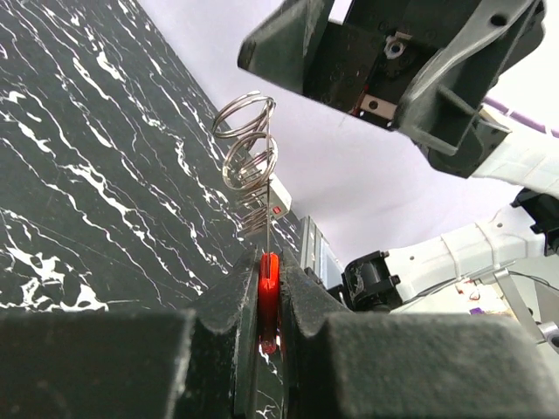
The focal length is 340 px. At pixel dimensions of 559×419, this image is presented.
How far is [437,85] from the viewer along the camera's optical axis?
15.3cm

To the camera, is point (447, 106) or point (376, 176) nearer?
point (447, 106)

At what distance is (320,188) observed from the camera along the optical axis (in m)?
0.77

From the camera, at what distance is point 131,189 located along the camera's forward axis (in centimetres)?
34.6

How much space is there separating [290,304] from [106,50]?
0.47 meters

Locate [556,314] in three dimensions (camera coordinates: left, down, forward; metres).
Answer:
(-0.668, 0.242, 0.797)

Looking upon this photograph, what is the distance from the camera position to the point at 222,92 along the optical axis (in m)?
0.68

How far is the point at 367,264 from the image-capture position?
516 millimetres

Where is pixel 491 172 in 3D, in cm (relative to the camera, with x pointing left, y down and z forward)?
(-21.6, -3.9, 33.5)

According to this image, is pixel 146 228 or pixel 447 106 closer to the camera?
pixel 447 106

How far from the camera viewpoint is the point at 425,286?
0.48 meters

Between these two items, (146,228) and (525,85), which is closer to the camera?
(146,228)

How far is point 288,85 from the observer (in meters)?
0.20

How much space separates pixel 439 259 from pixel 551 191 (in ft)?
0.50

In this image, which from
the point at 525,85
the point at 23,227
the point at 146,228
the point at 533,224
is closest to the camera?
the point at 23,227

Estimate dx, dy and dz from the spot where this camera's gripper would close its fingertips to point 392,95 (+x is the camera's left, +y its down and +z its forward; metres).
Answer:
(-0.077, -0.092, 0.066)

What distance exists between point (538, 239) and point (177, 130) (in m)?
0.50

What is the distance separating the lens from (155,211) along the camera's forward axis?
14.23 inches

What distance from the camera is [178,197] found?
409 mm

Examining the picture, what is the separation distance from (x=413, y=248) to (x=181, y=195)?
1.117 ft

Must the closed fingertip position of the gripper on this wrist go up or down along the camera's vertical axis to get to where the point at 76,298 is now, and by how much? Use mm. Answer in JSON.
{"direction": "down", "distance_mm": 43}

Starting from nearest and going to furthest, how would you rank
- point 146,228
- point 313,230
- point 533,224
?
point 146,228 → point 533,224 → point 313,230

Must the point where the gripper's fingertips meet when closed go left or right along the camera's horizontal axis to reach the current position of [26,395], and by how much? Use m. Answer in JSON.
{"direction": "left", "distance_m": 0.019}

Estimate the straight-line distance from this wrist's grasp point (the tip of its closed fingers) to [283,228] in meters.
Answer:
0.50

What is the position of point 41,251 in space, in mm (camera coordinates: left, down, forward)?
(161, 28, 236)

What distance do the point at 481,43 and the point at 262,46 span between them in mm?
99

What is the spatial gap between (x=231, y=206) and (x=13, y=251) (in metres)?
0.32
